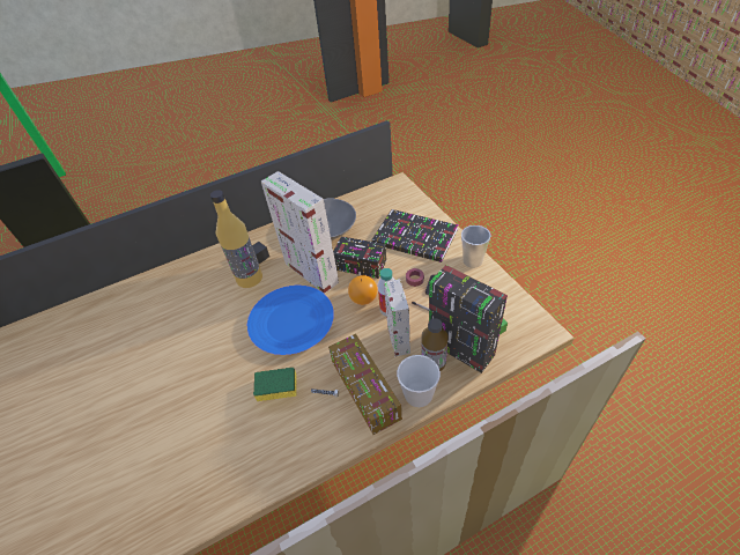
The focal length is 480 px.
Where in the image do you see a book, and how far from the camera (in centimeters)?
(416,235), 141.2 centimeters

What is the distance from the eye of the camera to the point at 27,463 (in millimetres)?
1047

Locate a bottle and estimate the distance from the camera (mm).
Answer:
(435, 342), 1039 mm

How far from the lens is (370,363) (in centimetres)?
107.0

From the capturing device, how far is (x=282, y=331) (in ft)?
4.037

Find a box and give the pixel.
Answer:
[365,384]

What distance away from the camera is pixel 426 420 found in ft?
3.431

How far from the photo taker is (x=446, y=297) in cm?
101.0

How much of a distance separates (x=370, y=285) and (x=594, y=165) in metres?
1.920

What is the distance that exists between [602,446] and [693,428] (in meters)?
0.314

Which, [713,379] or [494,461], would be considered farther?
[713,379]

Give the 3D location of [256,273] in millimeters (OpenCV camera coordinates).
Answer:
(-316, -11, 1330)

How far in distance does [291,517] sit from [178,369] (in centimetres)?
65.7

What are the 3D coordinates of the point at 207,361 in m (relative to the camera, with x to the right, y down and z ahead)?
(-0.403, 0.208, 1.191)

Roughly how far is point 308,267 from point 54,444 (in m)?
0.704

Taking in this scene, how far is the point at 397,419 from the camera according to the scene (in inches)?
40.67

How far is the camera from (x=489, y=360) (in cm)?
111.2

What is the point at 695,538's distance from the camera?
1381mm

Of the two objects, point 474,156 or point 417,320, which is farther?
point 474,156
